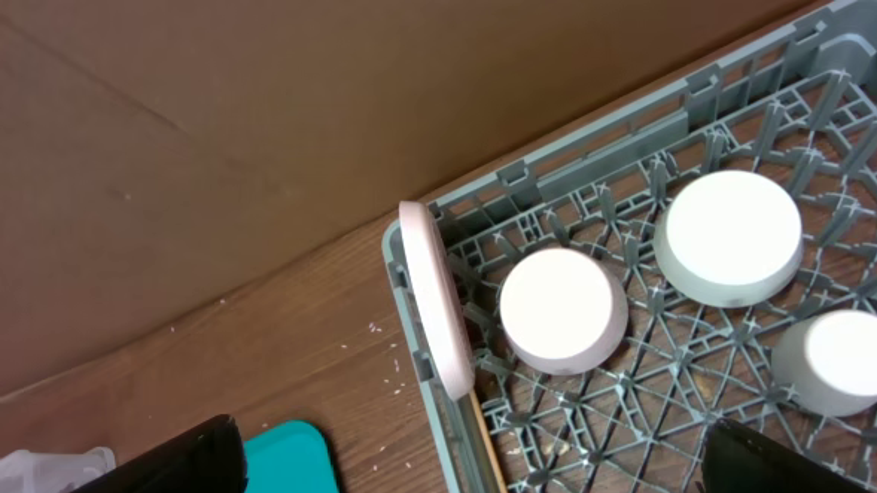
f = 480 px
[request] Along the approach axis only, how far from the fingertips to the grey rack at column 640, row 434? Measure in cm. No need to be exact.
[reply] ~26 cm
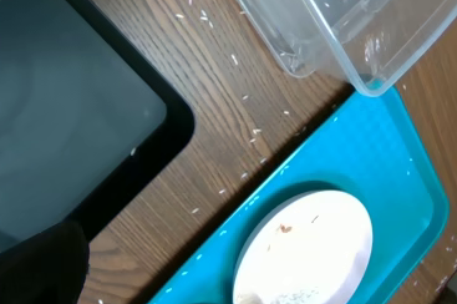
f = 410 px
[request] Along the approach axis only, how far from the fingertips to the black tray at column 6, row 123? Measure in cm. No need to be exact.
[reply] ~17 cm
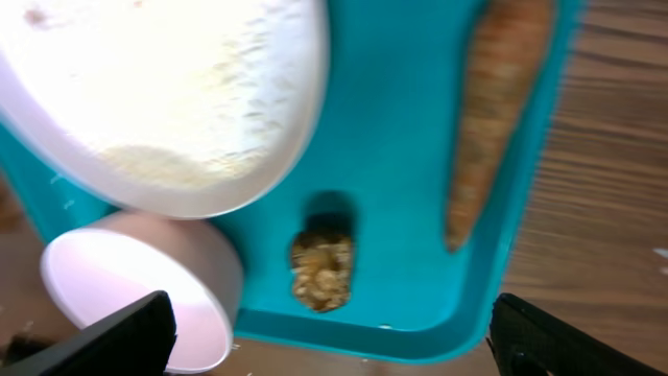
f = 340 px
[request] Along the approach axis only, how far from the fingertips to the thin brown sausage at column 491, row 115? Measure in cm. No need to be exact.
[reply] ~6 cm
